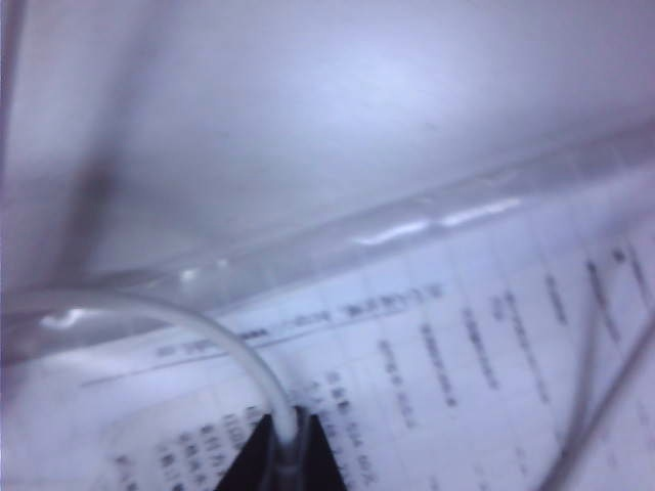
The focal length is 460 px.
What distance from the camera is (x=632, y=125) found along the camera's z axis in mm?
110

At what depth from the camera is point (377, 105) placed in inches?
3.98

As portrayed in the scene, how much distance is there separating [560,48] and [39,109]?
0.365 ft

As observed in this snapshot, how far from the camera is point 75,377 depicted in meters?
0.10

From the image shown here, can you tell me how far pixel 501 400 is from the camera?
108 millimetres

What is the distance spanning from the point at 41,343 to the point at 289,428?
0.06 m

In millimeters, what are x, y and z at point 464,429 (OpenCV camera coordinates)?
(30, 43, 109)

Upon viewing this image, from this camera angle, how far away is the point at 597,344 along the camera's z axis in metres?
0.11

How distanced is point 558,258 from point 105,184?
0.10 m

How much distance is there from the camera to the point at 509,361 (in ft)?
0.35

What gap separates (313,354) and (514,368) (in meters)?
0.05

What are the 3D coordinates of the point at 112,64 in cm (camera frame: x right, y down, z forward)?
(-4.5, -3.6, 9.5)

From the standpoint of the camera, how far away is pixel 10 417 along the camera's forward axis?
0.10 m

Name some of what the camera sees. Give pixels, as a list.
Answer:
- thin white Type-C charging cable [231,343]

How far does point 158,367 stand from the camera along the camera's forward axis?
9.8 cm
